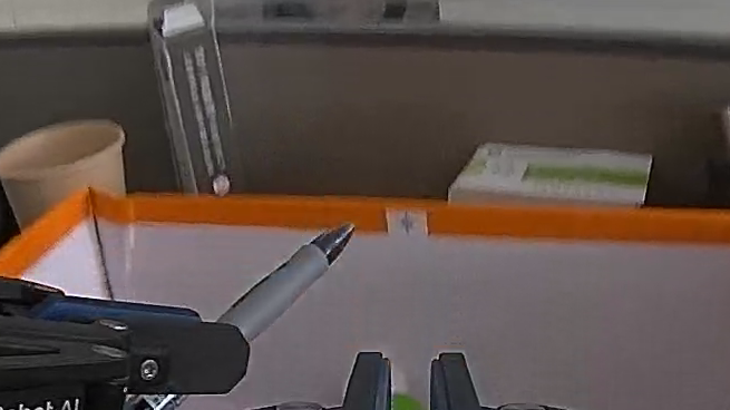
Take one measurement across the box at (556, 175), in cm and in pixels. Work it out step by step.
True span ~ 9.3 cm
Edges: (460, 173), (648, 178)
Span in pixels = sqrt((648 - 460)**2 + (178 - 173)**2) = 188 px
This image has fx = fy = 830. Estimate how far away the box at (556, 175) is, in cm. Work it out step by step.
Depth = focal length * true span / span in pixels = 830 * 9.3 / 188 = 41.1 cm
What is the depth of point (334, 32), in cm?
44.8
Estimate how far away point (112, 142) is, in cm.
44.5
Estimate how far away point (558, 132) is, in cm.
42.2
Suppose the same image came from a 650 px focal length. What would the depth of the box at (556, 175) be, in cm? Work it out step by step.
Depth = focal length * true span / span in pixels = 650 * 9.3 / 188 = 32.2 cm
